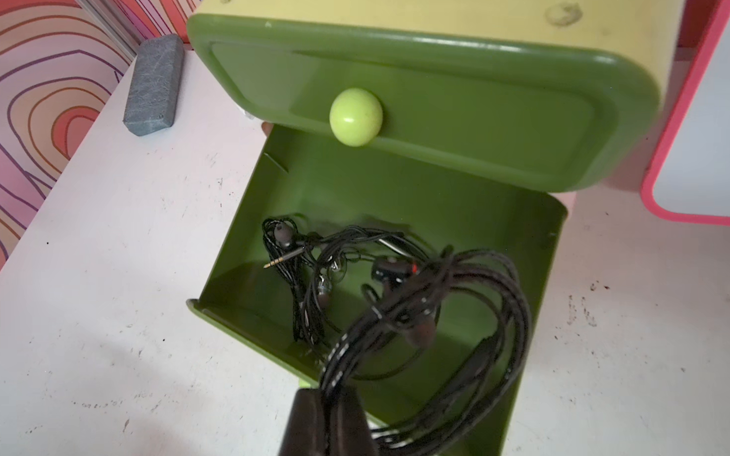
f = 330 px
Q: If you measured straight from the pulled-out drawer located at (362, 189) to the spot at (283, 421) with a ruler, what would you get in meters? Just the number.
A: 0.201
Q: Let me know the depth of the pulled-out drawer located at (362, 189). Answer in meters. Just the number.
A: 0.259
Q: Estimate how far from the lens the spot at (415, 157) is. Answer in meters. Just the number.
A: 0.177
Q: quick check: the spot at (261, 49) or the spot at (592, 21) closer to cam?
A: spot at (592, 21)
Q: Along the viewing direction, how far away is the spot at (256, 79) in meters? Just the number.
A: 0.169
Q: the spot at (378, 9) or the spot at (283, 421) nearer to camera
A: spot at (378, 9)
